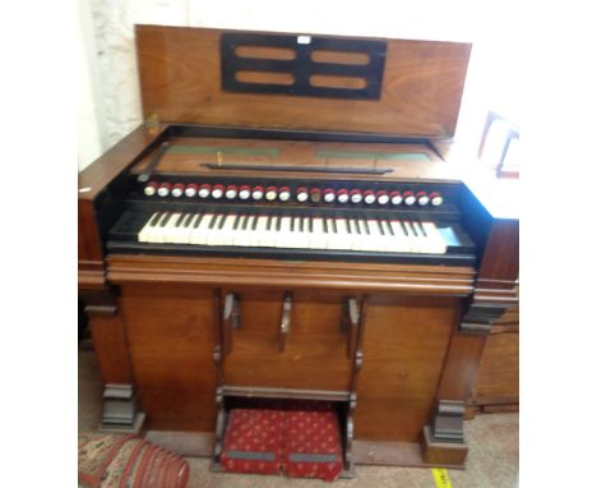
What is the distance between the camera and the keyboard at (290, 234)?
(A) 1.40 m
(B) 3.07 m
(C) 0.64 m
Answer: A
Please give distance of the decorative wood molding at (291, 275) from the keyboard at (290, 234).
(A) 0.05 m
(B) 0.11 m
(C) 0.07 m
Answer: B
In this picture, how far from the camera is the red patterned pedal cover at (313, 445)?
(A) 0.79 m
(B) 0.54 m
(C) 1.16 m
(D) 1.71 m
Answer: D
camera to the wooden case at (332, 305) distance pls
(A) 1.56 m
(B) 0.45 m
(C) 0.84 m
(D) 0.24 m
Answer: A
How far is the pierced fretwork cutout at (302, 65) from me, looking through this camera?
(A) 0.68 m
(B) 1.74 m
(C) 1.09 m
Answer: B
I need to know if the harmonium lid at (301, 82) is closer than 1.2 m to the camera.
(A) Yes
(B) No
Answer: B
